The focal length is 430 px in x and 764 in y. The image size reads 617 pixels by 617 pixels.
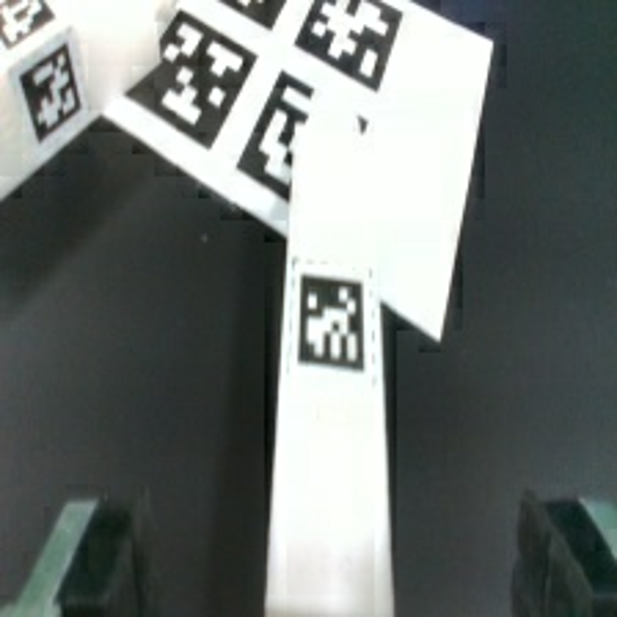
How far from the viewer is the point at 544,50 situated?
247 mm

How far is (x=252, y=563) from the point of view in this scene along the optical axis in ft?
0.440

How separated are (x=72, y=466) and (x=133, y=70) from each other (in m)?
0.114

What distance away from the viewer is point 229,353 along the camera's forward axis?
161 millimetres

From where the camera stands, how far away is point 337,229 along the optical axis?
5.74 inches

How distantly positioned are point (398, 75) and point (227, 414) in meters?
0.140

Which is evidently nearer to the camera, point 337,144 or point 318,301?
point 318,301

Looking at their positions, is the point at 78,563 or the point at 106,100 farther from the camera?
the point at 106,100

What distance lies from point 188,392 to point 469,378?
10.4 centimetres

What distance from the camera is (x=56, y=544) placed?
2.86 inches

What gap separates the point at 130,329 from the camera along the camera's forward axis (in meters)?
0.162

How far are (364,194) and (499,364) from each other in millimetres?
66

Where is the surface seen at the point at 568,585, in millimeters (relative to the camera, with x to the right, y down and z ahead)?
(42, 26, 72)

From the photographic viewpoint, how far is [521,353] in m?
0.170

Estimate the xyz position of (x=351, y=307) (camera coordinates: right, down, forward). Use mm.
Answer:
(12, 1, 134)

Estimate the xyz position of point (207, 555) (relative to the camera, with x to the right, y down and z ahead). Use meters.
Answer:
(-0.032, 0.044, 0.134)

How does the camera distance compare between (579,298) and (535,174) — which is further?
(535,174)

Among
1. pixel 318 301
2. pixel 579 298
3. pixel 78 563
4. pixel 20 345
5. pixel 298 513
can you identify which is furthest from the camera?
pixel 579 298

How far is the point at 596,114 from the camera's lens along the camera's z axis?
22.9 centimetres

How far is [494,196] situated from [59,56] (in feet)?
0.628

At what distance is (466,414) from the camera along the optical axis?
0.521 ft

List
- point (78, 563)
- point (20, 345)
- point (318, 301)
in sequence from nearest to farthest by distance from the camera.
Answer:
point (78, 563) → point (318, 301) → point (20, 345)

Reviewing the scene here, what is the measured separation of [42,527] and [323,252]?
0.325 feet
